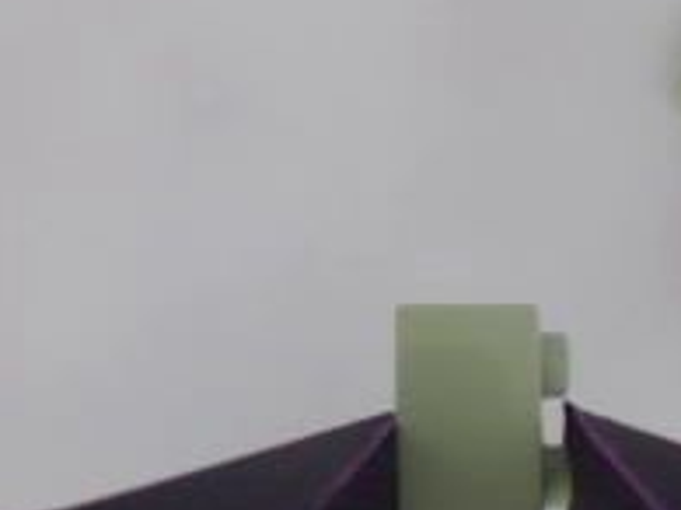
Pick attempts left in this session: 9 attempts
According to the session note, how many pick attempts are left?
There are 9 attempts left.
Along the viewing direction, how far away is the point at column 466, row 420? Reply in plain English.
I'd say 3.8 inches.
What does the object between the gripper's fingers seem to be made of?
It seems to be made of plastic.
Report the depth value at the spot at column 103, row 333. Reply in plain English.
I'd say 6.8 inches.
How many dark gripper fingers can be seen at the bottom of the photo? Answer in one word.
Two
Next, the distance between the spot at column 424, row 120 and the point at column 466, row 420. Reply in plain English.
They're about 3.8 inches apart.
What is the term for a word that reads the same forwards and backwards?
A palindrome
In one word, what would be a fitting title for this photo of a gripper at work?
Grasp
